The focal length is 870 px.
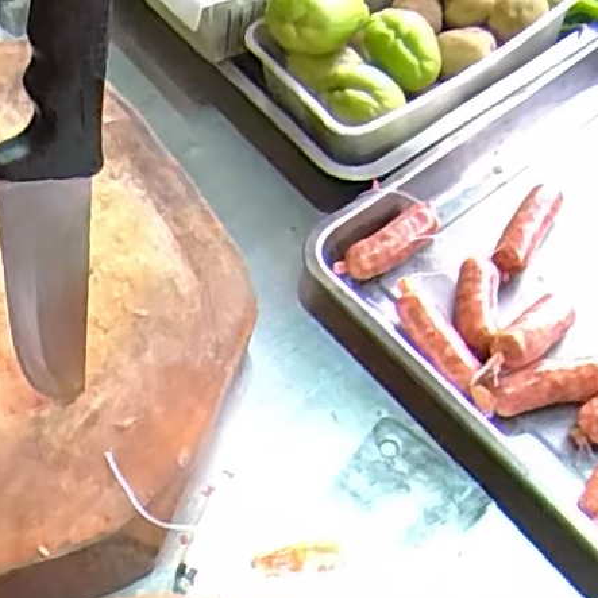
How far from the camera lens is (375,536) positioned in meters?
0.558

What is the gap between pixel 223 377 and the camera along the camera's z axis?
535 millimetres

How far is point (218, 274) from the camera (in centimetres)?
57.3

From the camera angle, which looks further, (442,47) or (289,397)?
(442,47)

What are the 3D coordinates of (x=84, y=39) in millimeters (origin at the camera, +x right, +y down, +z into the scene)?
(-84, -101, 333)

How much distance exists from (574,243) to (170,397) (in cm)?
36.8

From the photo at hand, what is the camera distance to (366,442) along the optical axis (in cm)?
59.2

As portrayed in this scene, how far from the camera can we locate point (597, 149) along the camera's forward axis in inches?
29.05

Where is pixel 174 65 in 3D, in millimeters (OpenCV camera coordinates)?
(-114, -214, 788)

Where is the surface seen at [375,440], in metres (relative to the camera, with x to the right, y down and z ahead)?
(0.052, 0.096, 0.593)

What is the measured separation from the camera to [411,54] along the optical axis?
2.188ft

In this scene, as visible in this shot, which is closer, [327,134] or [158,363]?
[158,363]

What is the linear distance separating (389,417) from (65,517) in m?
0.233

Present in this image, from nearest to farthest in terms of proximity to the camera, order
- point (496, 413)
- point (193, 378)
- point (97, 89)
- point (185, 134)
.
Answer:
point (97, 89) → point (193, 378) → point (496, 413) → point (185, 134)

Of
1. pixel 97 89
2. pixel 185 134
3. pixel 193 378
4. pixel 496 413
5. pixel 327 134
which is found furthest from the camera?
pixel 185 134

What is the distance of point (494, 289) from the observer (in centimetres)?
63.1

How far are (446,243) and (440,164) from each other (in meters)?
0.064

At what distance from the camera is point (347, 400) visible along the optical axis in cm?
61.7

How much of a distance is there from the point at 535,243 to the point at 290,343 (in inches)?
7.74

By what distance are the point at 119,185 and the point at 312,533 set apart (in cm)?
27.5

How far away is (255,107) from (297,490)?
339mm

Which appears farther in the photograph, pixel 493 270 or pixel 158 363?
pixel 493 270

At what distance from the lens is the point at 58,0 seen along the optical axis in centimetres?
32.3
